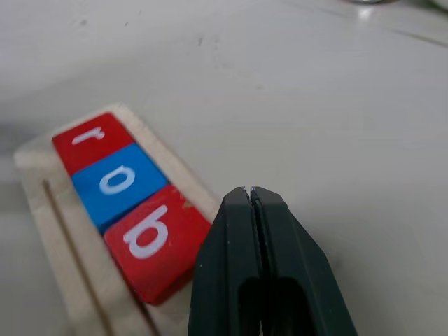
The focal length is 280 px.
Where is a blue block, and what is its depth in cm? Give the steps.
Pixel: (110, 187)
Endpoints: (84, 206), (148, 157)
Size in the image = √((148 − 84)² + (206 − 157)²) = 81 px
Real size ≈ 3.1 cm
Distance = focal length × real size / size in the image = 280 × 3.1 / 81 = 10.7 cm
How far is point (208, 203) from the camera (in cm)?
10.7
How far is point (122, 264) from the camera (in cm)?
8.8
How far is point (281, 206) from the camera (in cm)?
7.9
